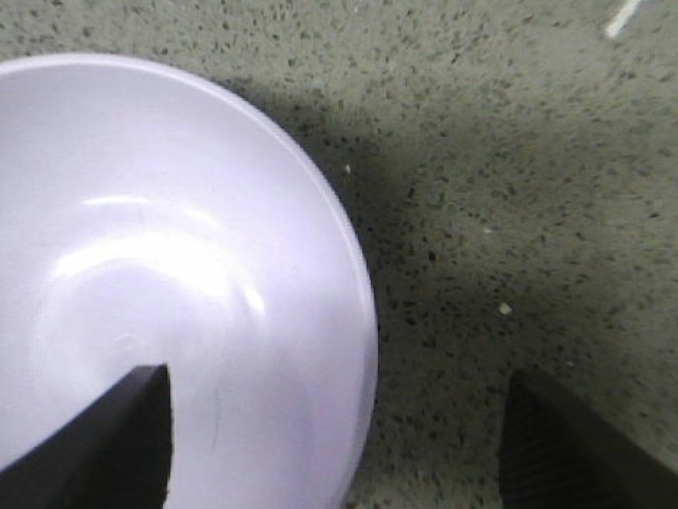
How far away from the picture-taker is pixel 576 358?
215 millimetres

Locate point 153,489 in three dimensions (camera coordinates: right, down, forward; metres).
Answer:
(-0.027, 0.035, 0.108)

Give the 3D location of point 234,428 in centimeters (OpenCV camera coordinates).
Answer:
(-2.8, 4.7, 19.4)

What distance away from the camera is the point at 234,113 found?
0.546 feet

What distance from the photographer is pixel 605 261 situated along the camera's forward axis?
0.724 ft

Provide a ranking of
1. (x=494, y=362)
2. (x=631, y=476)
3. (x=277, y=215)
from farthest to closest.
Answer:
(x=494, y=362) → (x=277, y=215) → (x=631, y=476)

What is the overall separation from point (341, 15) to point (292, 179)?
3.40 inches

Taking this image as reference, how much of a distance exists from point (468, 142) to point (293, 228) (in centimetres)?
7.5

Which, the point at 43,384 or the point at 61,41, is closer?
the point at 43,384

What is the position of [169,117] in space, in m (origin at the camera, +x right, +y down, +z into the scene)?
(-0.042, -0.034, 0.176)

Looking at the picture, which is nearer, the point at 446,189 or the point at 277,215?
the point at 277,215

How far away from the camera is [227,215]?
7.69 inches

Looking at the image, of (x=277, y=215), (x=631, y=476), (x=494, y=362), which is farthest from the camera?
(x=494, y=362)

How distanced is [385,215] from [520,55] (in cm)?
7.0

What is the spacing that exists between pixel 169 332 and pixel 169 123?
0.060 meters

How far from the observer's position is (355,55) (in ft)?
0.749

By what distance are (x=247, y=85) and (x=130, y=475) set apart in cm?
15.2

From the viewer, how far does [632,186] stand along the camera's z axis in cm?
22.5

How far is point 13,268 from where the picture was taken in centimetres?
19.7

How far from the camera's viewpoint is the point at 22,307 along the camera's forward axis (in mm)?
199

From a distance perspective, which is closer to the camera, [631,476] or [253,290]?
[631,476]

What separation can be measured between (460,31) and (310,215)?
0.329 ft

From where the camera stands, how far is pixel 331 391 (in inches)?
6.55
